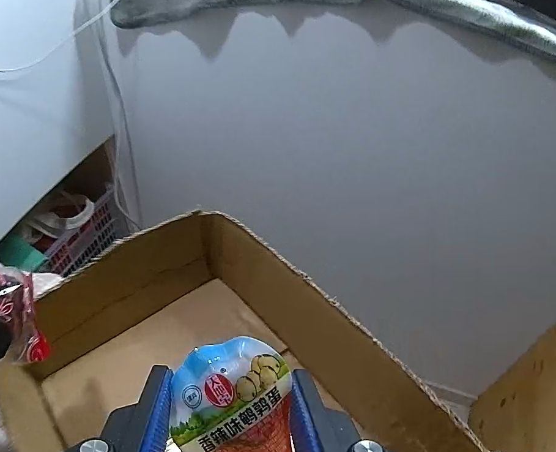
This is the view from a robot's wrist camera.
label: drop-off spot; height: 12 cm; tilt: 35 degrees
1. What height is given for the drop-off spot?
The height given is 12 cm.
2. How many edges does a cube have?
A cube has twelve edges.
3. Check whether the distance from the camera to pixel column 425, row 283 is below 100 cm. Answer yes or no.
yes
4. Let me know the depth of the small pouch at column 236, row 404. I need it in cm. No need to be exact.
The camera is 10 cm from the small pouch at column 236, row 404.
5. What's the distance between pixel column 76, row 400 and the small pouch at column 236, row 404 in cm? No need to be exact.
Just about 16 cm.
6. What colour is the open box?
The open box is brown.
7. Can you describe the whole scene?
At the bottom, two dark and blue gripper fingers hold a shiny food packet above a mostly empty cardboard box. Behind the box is a plain pale wall with grey, plush-looking fabric hanging along the top. On the left there are white cables, a basket with assorted things in it and a clear and red plastic package.
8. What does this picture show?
A gripper is holding a colourful plastic food packet with Chinese writing over an open cardboard box.
